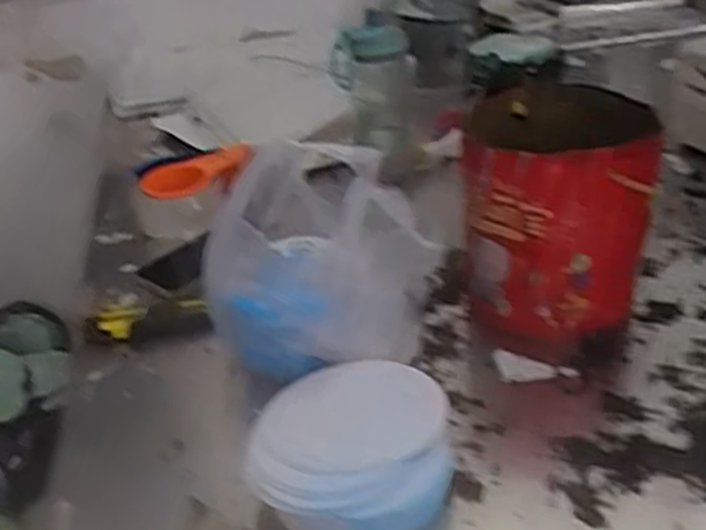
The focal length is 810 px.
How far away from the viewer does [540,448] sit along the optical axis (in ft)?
2.00

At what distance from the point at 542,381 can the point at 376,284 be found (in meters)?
0.17

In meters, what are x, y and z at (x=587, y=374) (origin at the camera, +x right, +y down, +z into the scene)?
(0.197, 0.092, 0.673)

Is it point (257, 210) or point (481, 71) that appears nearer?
point (257, 210)

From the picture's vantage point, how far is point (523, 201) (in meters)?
0.66

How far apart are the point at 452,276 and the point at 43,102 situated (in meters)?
1.03

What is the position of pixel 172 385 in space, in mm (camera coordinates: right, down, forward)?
(-159, 106, 717)

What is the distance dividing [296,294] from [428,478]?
192mm

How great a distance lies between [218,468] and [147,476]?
0.06 metres

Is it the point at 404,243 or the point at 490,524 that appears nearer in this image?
the point at 490,524

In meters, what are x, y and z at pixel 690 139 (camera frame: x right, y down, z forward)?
(0.469, -0.174, 1.110)

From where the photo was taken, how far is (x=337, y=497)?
21.09 inches

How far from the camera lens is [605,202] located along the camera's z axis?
64.5cm

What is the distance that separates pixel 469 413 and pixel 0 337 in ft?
4.30

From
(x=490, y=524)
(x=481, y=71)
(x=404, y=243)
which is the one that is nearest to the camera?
(x=490, y=524)

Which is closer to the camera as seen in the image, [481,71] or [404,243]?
[404,243]

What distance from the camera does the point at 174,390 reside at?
0.71m

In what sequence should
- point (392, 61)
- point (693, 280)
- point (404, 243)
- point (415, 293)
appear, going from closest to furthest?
point (404, 243), point (415, 293), point (693, 280), point (392, 61)

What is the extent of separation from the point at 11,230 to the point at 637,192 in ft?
4.29

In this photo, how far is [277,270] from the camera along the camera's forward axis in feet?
2.29

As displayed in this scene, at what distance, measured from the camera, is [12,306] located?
165.6 cm

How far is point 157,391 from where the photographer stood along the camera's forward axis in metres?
0.71

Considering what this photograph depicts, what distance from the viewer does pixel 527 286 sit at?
701 mm
